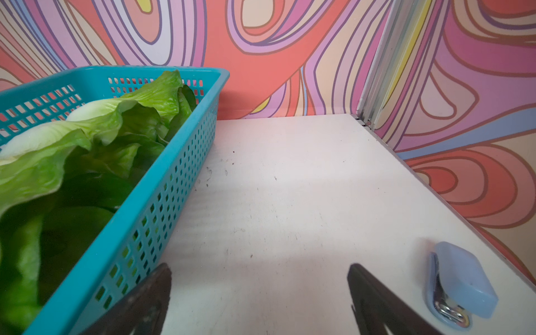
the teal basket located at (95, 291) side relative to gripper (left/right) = left
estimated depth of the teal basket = 0.076 metres
